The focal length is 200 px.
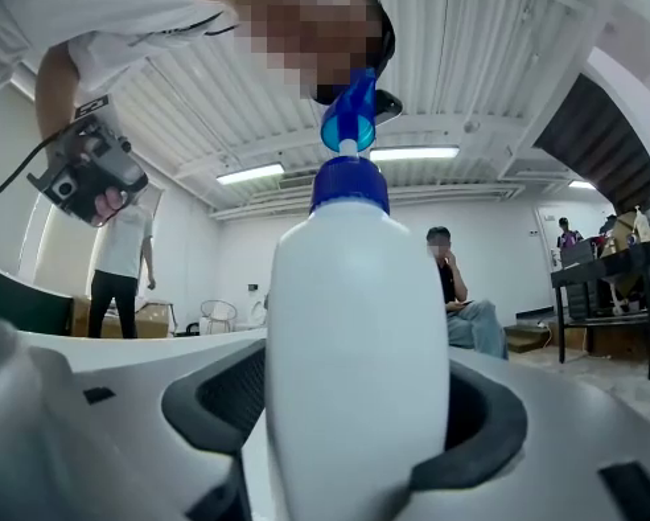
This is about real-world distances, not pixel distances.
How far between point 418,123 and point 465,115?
65.9 cm

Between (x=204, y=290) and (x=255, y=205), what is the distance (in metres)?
2.114

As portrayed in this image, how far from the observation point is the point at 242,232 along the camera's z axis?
4207 mm

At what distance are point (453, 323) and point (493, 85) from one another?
2.551 m

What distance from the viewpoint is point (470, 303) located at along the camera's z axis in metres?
1.122

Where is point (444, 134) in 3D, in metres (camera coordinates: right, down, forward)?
(1.623, -1.697, 2.146)

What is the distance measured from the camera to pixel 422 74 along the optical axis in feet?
4.647

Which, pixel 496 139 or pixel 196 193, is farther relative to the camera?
pixel 196 193

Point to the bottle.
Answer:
(354, 339)

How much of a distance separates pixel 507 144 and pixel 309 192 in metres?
3.343

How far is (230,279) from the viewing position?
4053 millimetres

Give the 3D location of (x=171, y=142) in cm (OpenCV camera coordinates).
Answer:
(-238.2, -174.2, 233.6)

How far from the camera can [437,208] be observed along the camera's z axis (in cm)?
325.0

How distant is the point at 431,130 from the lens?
1948 millimetres

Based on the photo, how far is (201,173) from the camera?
3.135 m

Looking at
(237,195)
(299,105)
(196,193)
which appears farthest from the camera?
(237,195)

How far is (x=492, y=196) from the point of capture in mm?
2925

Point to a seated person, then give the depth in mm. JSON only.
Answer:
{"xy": [448, 288], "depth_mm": 1446}

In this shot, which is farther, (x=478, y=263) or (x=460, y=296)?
(x=478, y=263)

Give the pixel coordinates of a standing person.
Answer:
[115, 259]
